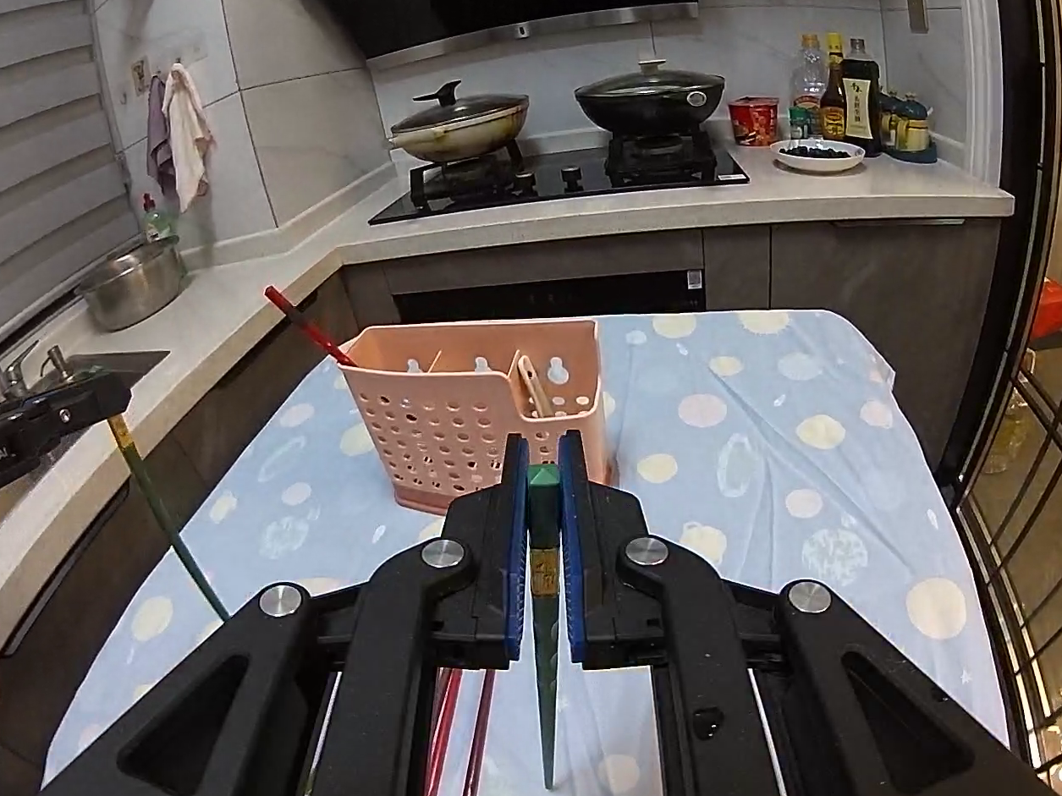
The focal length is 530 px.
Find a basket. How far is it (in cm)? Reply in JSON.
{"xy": [441, 396], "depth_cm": 34.2}
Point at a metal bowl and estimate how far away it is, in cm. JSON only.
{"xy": [130, 285], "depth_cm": 78.9}
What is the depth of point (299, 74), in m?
1.01
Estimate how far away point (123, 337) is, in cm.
76.0
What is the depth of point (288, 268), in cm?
89.0
